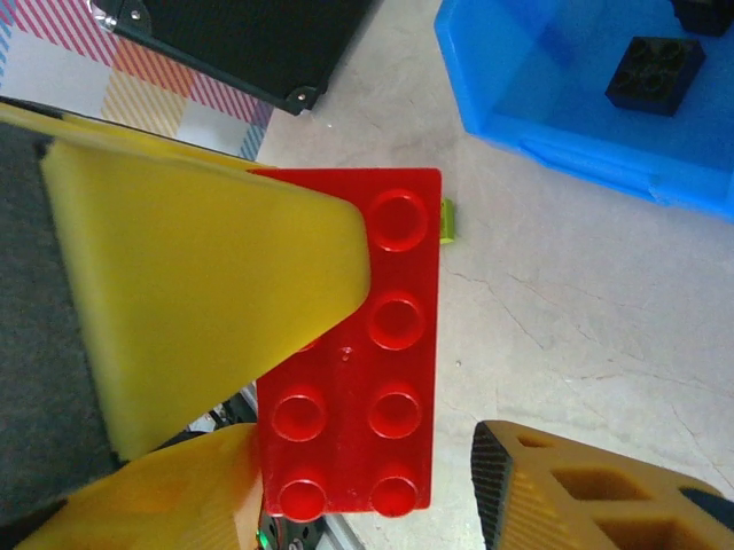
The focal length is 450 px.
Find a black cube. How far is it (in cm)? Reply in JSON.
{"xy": [654, 71], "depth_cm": 22.9}
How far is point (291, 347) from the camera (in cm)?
6.1
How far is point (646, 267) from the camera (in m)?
0.242
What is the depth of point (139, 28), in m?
0.349
